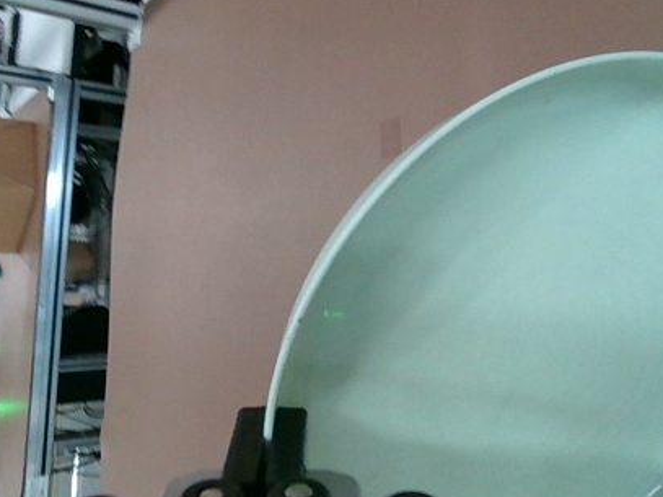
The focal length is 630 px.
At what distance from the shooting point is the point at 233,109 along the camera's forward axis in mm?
689

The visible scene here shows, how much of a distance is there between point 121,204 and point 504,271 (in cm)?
93.2

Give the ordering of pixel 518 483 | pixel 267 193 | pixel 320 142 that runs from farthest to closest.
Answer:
pixel 267 193 → pixel 320 142 → pixel 518 483

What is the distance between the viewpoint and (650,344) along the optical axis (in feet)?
0.64

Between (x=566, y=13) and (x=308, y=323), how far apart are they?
0.935 feet

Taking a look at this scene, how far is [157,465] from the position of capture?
823 mm

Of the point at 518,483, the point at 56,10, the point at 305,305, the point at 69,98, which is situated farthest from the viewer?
the point at 69,98

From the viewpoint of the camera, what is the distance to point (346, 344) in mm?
161

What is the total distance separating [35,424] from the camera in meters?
1.57

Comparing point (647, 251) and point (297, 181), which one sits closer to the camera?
point (647, 251)

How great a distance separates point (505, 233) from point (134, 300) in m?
0.84

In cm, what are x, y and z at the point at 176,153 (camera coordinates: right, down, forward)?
(-20.5, -12.5, 82.2)

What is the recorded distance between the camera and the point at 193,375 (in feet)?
2.44

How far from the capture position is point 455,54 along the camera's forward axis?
0.42m

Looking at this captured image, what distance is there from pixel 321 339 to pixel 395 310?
0.070ft

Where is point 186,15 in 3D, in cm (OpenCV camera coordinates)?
(-19.5, -31.3, 82.2)

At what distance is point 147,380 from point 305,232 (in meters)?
0.43

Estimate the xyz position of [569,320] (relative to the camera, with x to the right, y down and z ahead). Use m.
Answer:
(0.068, 0.020, 0.183)

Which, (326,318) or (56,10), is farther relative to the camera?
(56,10)

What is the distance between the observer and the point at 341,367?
0.533 feet

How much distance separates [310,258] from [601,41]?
29.8cm

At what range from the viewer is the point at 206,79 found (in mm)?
759

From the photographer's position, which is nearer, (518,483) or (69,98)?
(518,483)
